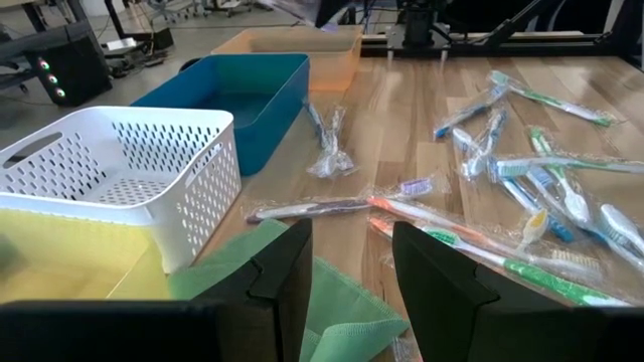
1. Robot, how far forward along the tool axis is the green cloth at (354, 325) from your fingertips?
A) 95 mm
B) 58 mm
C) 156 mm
B) 58 mm
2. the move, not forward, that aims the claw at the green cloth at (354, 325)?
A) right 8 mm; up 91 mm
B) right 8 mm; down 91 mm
B) right 8 mm; down 91 mm
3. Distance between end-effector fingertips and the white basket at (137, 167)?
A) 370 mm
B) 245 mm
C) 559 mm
A) 370 mm
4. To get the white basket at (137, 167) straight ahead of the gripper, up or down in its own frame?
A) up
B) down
B) down
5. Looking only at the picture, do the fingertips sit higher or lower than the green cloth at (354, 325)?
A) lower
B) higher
B) higher
